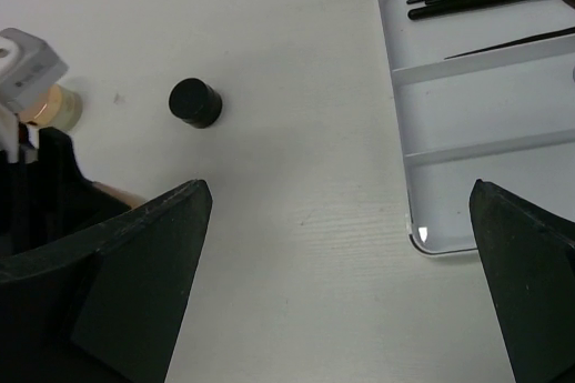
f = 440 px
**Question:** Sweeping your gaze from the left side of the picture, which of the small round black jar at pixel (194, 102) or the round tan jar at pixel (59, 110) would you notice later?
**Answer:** the small round black jar

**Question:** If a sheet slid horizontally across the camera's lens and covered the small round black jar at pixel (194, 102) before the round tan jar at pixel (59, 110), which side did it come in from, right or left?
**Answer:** right

